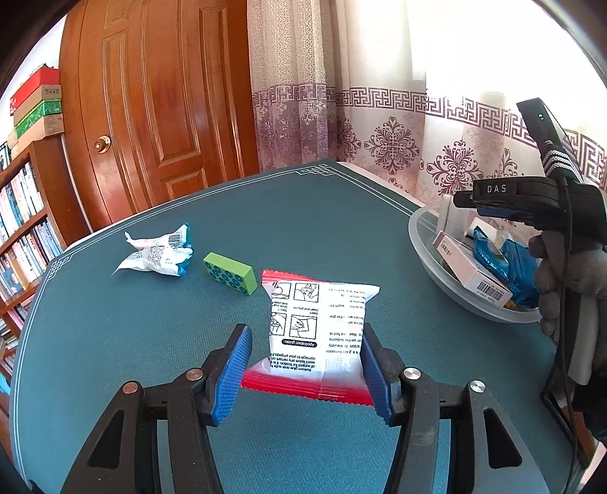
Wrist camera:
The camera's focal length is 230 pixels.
Quick one: depth of the red-edged sachet located at <323, 331>, in inches? A rough figure will do.
4

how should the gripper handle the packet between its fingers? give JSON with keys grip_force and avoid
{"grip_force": "gentle", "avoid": "squeezing hard enough to burst or tear the packet"}

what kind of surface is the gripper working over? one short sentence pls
It's working over a dark teal table top with thin white decorative lines along its border.

What distance separates the spot at <294, 407> from the camera, in inches? A rough figure will do.
6

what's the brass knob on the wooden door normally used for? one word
Opening

